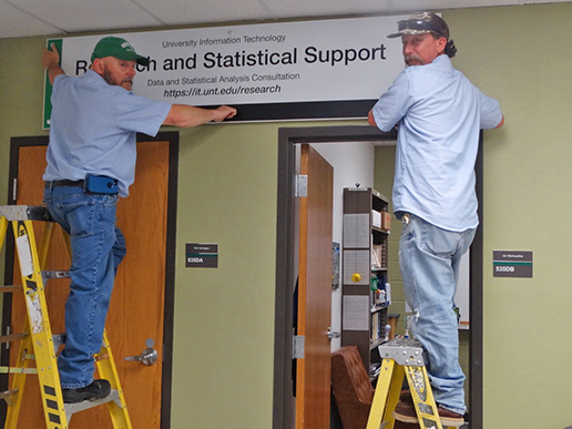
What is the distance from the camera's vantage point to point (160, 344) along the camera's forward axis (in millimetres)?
3353

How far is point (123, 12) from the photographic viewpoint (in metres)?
3.32

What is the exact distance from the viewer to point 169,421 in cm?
331

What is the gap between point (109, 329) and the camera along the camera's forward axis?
11.3 feet

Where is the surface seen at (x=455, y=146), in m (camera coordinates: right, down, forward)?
(0.70, -0.28, 2.51)

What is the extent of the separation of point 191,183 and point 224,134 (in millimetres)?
314

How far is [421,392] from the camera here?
239 centimetres

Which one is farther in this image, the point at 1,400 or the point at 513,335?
the point at 1,400

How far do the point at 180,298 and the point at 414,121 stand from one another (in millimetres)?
1583

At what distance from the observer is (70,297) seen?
2.74 metres

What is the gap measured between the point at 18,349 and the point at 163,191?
1065 mm

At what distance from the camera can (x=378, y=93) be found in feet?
10.0

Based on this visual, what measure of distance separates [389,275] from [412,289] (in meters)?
4.63

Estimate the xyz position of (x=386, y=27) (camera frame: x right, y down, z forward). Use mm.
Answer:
(503, -940, 3079)

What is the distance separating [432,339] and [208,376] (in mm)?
1333

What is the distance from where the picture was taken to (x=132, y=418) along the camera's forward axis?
3360 mm

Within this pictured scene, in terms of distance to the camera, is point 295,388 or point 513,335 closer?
point 513,335

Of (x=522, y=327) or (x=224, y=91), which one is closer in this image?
(x=522, y=327)

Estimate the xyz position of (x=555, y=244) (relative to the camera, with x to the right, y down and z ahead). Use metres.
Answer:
(1.26, 0.14, 2.80)

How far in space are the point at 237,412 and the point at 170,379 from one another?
1.31ft

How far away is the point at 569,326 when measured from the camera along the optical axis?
108 inches
